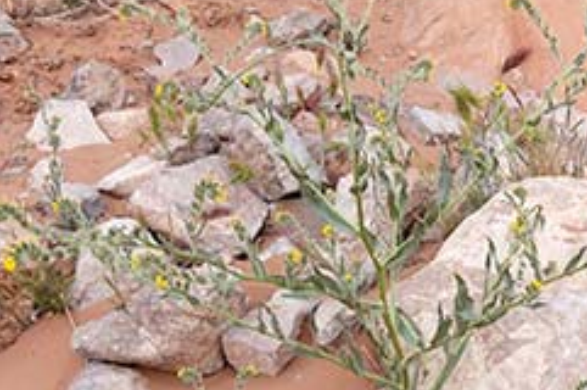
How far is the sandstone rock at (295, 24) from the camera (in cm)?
333.4
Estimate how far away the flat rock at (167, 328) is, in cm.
178.5
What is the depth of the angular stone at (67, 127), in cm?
275.4
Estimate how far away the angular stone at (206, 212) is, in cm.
221.5
